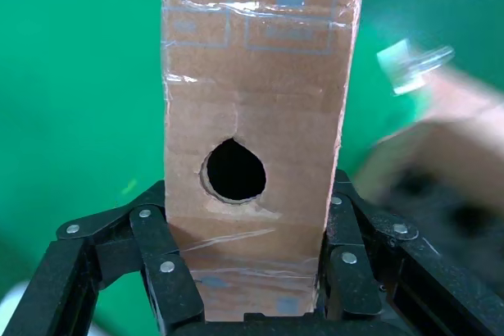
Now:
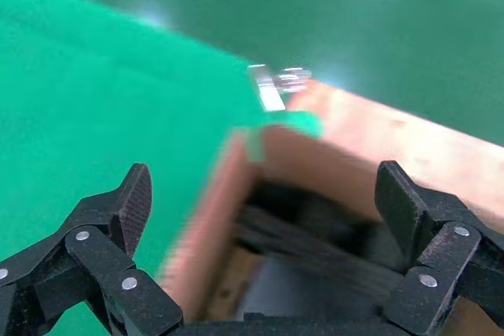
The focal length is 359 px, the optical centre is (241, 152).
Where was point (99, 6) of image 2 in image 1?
out of view
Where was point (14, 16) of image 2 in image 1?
out of view
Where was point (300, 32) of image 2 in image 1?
out of view
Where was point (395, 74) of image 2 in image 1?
out of view
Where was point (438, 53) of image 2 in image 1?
out of view
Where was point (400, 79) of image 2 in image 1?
out of view
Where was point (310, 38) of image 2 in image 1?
out of view
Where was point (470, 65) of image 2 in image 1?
out of view
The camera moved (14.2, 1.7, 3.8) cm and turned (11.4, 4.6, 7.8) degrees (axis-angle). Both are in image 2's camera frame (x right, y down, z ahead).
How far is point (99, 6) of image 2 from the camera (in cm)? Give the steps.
In image 1: out of view, so can't triangulate
Estimated depth ~ 55.2 cm
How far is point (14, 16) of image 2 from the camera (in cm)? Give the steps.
In image 1: out of view, so can't triangulate
Estimated depth ~ 56.2 cm
